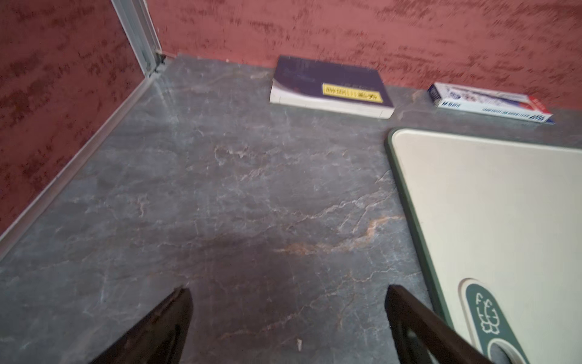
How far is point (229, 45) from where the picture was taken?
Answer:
roughly 372 mm
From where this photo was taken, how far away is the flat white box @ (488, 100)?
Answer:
roughly 342 mm
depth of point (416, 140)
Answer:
roughly 283 mm
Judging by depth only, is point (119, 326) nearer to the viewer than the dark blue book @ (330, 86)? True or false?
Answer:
true
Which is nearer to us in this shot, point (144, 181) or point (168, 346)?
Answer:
point (168, 346)
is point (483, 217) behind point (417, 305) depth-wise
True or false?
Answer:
true
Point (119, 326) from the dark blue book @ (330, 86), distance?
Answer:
roughly 350 mm
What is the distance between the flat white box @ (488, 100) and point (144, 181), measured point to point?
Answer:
roughly 520 mm
